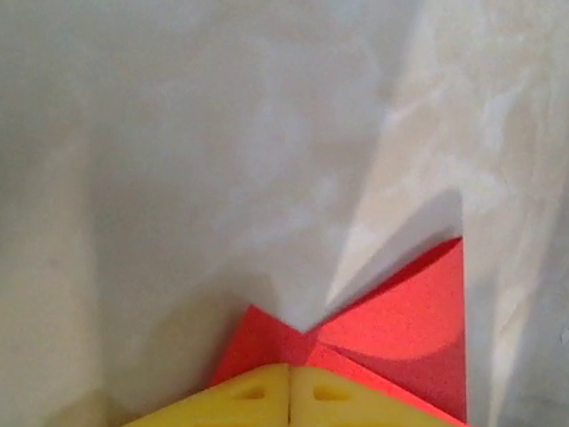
**Question:** Give the depth of the spot at pixel column 131, row 384 relative to the camera. Answer in a sentence.
**Answer:** It's about 0.076 metres away.

**Question:** Tell me the distance from the viewpoint to the spot at pixel column 156, row 320. Tell me briefly.
**Answer:** Approximately 0.077 metres.

**Question:** Depth of the spot at pixel column 277, row 338 from the viewer? Tell me briefly.
**Answer:** About 0.092 metres from the camera.

**Question:** Could you tell me how far apart the spot at pixel column 333, row 146 and the spot at pixel column 327, row 64 really are? Tell me briefly.
**Answer:** ~0.014 metres

**Question:** Determine whether the spot at pixel column 333, row 146 is positioned at a distance of less than 0.22 metres from the camera.
**Answer:** yes

**Question:** If you stretched a string from the spot at pixel column 131, row 384 straight to the spot at pixel column 277, row 338, how long would it be? Tell me briefly.
**Answer:** Close to 0.026 metres.

**Question:** Please estimate how far the spot at pixel column 156, row 320 lies from the spot at pixel column 223, row 54. Answer in a sentence.
**Answer:** I get 0.039 metres.

